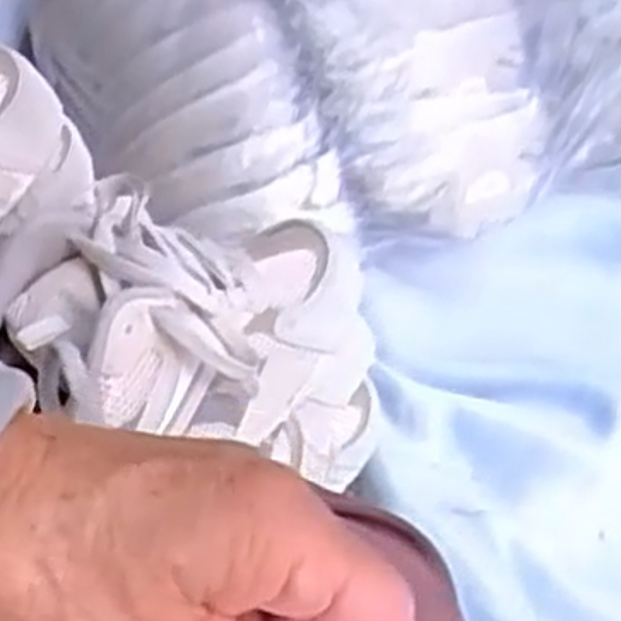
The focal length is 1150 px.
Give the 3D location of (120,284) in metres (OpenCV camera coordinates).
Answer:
(-0.078, -0.011, 0.471)

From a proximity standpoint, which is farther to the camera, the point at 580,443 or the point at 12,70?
the point at 580,443

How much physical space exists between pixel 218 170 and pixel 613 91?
0.293 m

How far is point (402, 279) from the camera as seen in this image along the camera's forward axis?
85.2 cm

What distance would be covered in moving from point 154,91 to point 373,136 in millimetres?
155

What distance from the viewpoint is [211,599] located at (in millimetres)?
237

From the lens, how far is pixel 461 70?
79.1 centimetres

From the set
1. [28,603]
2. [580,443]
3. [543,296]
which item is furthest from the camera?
[543,296]

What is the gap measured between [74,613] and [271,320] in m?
0.326

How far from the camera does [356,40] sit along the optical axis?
784 mm

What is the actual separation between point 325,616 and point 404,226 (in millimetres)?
563

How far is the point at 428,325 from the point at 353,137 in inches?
6.61

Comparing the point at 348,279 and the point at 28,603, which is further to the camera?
the point at 348,279

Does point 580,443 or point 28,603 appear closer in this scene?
point 28,603

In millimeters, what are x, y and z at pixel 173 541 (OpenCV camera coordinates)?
(-27, 45, 224)

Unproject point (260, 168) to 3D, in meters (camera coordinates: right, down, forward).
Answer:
(-0.033, -0.093, 0.764)

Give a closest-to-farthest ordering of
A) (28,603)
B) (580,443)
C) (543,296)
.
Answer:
(28,603) → (580,443) → (543,296)

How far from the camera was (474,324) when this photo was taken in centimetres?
87.8

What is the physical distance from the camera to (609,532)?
0.766 metres

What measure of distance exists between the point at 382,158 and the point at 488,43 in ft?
0.356

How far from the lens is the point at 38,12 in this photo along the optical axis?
0.904m

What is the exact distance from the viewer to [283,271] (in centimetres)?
55.2

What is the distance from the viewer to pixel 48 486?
0.737 feet
